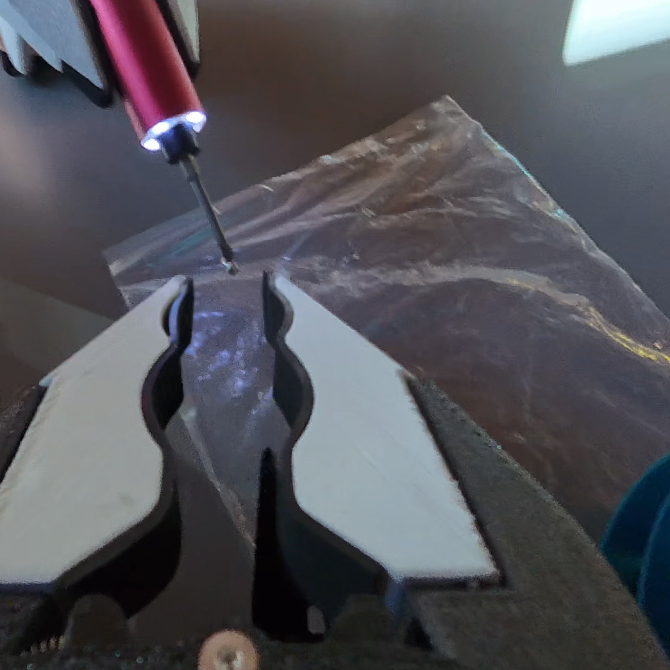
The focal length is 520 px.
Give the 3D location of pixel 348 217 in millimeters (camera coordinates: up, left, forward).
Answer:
(50, -2, 222)

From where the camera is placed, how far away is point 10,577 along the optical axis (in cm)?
5.6

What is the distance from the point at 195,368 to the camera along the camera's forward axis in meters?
0.18

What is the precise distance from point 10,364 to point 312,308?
5.25 inches

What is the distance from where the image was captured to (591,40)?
283mm

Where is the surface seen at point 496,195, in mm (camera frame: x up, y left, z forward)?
(59, -63, 234)

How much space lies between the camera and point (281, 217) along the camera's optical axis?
21.9 centimetres

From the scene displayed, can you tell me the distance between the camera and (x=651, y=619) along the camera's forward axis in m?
0.11

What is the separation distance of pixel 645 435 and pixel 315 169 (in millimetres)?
157

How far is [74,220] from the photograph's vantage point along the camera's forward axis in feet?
0.68

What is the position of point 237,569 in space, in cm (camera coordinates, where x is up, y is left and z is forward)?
(-7.3, 3.2, 15.9)

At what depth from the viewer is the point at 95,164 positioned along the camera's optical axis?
221 mm

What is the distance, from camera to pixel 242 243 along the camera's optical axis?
211 millimetres

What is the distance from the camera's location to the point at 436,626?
62mm
